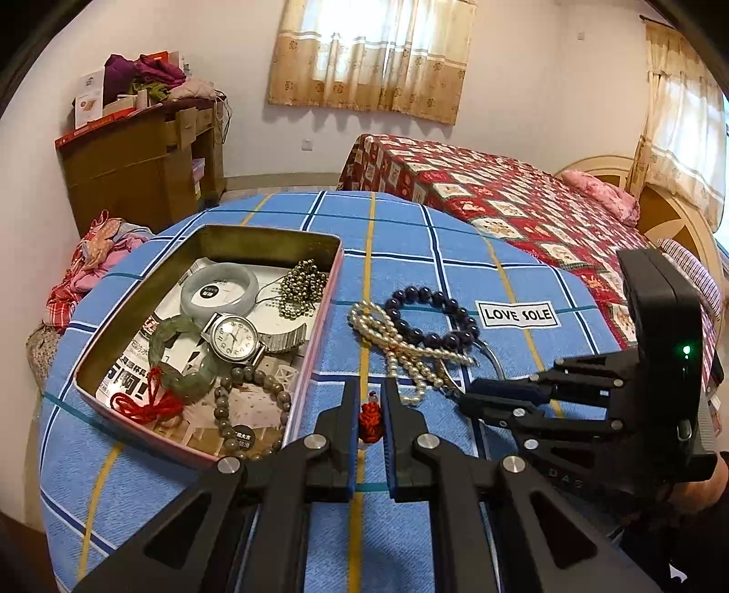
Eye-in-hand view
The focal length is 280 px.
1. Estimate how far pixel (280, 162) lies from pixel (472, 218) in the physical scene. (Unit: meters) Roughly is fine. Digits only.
1.95
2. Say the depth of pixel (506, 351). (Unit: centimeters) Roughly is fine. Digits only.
23
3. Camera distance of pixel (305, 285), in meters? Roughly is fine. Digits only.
0.23
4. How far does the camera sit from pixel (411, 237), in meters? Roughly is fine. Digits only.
0.33
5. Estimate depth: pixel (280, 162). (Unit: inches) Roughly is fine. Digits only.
75
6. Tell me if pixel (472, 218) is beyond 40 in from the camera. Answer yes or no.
No.
